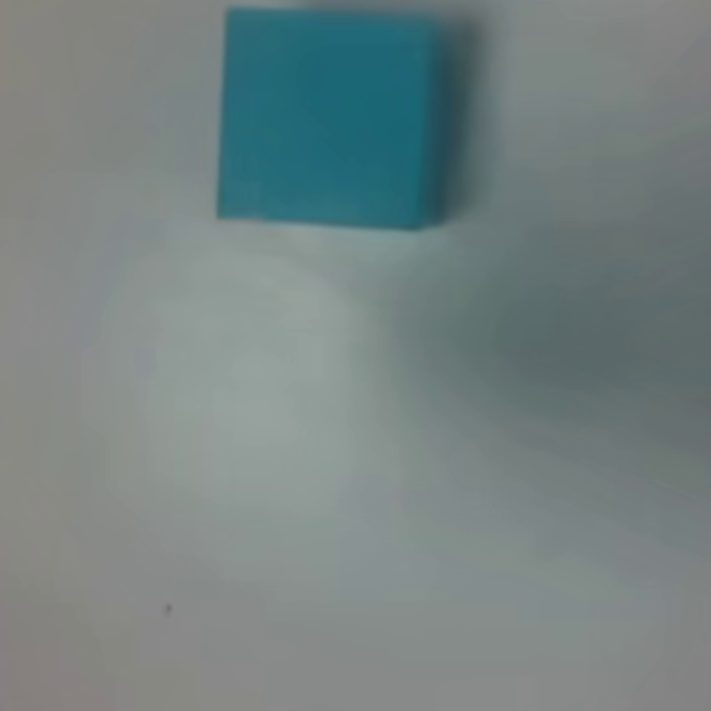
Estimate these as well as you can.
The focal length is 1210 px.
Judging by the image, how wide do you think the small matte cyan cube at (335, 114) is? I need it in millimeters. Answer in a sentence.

Edge to edge, the small matte cyan cube at (335, 114) spans 42 mm.

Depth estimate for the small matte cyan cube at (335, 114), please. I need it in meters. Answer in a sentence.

Seen from the camera, the small matte cyan cube at (335, 114) lies at a depth of 0.228 m.

